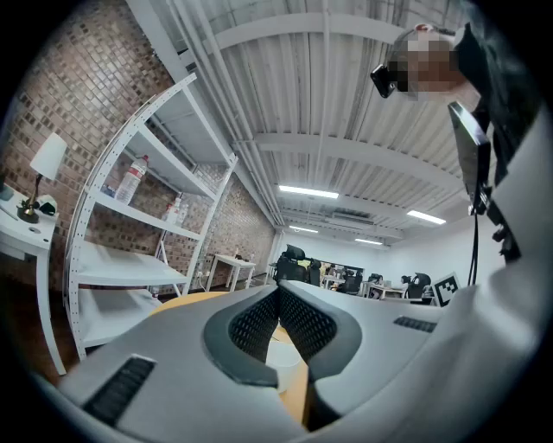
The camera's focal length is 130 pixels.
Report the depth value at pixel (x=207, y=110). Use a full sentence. From the lens, pixel (x=207, y=110) is about 128 centimeters away.
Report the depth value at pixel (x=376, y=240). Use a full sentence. From the lens, pixel (x=376, y=240) is about 429 centimeters away.
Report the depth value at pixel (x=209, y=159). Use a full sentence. From the lens, pixel (x=209, y=159) is about 127 centimeters away.
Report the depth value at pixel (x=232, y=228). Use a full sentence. From the lens, pixel (x=232, y=228) is about 262 centimeters away.
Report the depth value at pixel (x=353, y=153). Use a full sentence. From the lens, pixel (x=353, y=153) is about 158 centimeters away.
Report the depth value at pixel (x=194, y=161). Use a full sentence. From the lens, pixel (x=194, y=161) is about 136 centimeters away.
